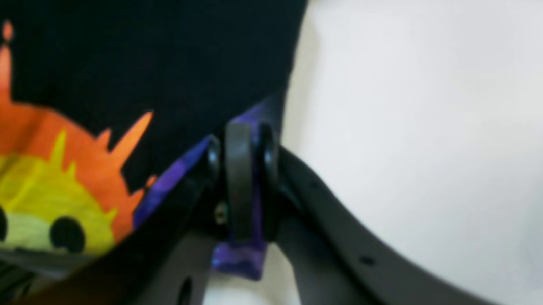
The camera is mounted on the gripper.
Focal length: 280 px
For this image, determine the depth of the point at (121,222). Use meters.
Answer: 0.133 m
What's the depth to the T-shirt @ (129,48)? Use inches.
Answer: 5.3 in
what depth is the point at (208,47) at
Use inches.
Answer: 5.4 in
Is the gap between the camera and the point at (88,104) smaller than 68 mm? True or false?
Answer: False
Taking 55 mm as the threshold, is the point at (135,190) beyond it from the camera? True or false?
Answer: True
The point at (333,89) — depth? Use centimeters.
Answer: 16.2 cm
